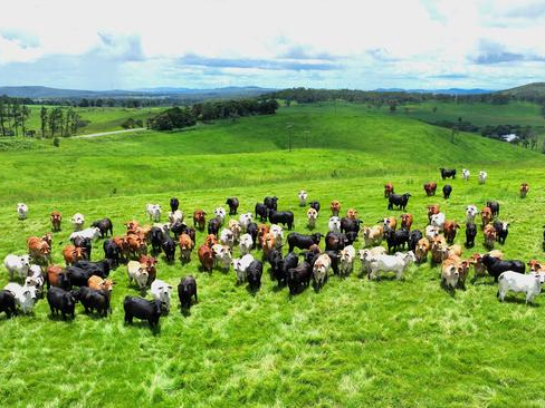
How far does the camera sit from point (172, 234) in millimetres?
27830

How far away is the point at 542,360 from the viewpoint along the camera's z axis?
13.4 meters

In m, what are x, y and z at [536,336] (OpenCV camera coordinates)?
(8.97, 4.50, 14.61)

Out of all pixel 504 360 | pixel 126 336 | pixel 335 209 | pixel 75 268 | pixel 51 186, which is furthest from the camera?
pixel 51 186

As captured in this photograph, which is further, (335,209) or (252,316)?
(335,209)

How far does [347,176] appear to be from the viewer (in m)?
55.9

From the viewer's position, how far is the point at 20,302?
17874mm

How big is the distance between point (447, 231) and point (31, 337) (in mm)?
20297

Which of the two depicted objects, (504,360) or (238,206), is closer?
(504,360)

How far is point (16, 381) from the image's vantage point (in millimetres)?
14102

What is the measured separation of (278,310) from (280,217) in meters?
11.6

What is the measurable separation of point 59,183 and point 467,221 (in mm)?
50001

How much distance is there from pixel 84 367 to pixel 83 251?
30.0 ft

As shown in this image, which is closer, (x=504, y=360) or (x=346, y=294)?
(x=504, y=360)

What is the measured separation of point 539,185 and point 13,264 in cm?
4141

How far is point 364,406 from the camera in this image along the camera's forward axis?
12.4 m

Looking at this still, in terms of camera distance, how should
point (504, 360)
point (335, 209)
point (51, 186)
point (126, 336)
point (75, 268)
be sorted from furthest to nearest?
1. point (51, 186)
2. point (335, 209)
3. point (75, 268)
4. point (126, 336)
5. point (504, 360)

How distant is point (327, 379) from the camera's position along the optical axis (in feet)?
44.6

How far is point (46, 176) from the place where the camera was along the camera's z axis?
6090 centimetres

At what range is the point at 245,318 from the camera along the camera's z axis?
1745 centimetres

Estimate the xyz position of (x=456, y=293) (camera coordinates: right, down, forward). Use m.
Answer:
(7.62, 3.73, 18.05)

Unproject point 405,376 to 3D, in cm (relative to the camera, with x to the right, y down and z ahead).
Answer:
(408, 527, 1339)

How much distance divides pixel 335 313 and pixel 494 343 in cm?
571
